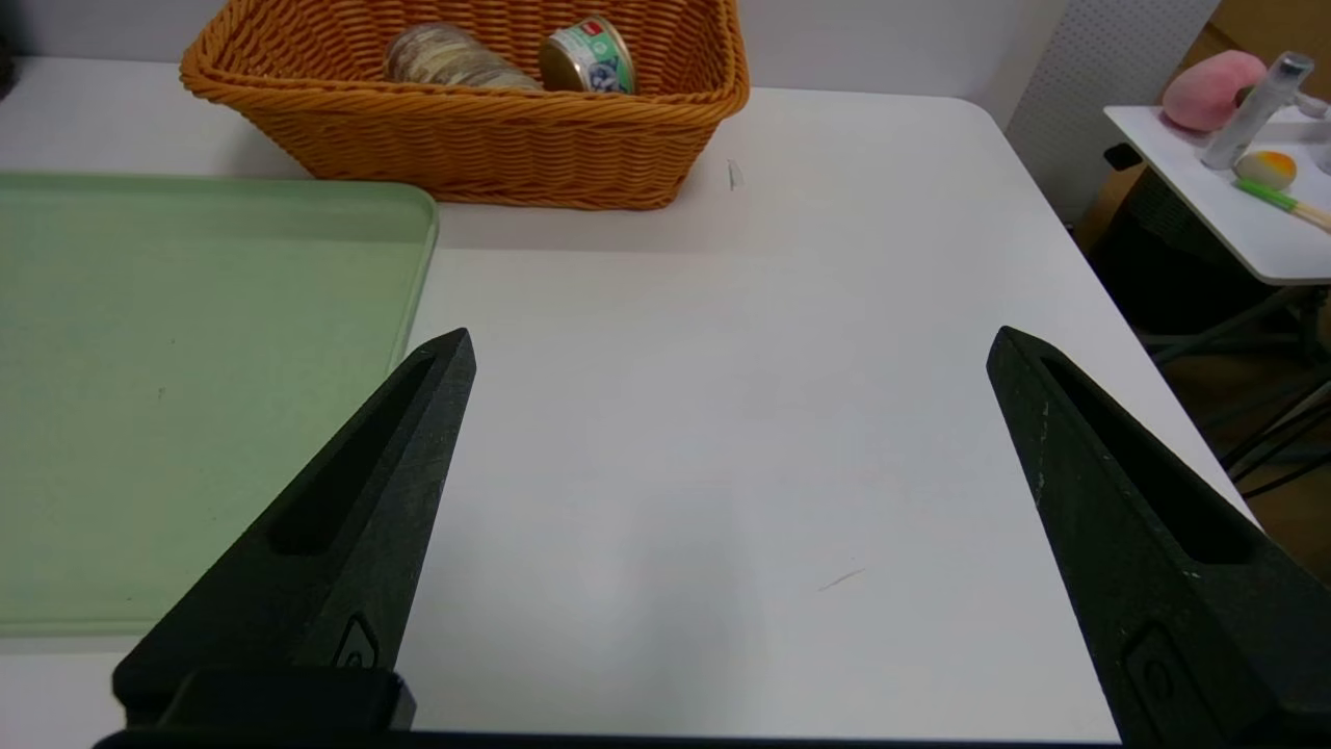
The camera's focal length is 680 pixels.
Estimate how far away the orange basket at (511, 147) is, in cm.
34.1
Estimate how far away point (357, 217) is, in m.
0.401
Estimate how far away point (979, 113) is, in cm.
54.4
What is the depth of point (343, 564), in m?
0.074
